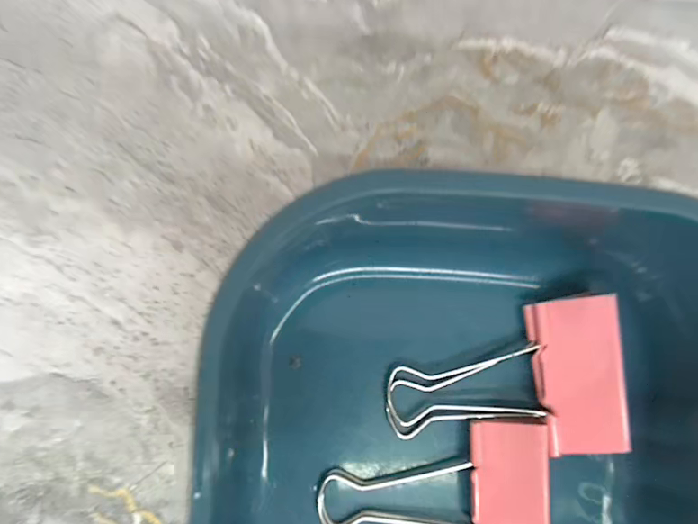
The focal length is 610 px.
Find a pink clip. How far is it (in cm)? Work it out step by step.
Pixel: (575, 327)
Opposite edges: (535, 381), (623, 372)
Size in the image = sqrt((623 - 535)**2 + (381 - 372)**2) = 88 px
Actual size ~ 2.7 cm
Distance from the camera = focal length * actual size / size in the image = 610 * 2.7 / 88 = 18.7 cm
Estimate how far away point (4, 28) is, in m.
0.191
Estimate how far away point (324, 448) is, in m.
0.205
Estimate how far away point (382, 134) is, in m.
0.205
